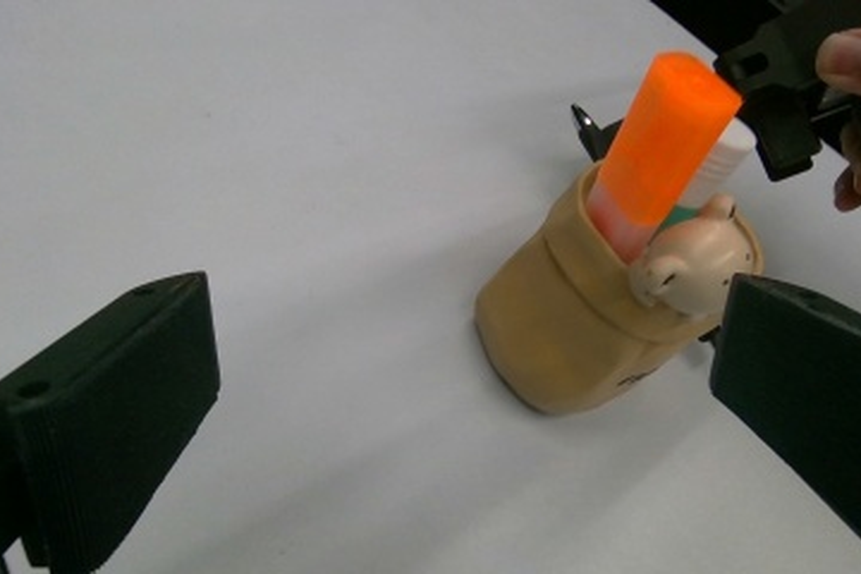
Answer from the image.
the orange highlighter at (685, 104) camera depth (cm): 12
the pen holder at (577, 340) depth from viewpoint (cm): 18
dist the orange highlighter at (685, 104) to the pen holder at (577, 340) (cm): 8
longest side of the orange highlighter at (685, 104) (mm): 51
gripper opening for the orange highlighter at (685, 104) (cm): 2
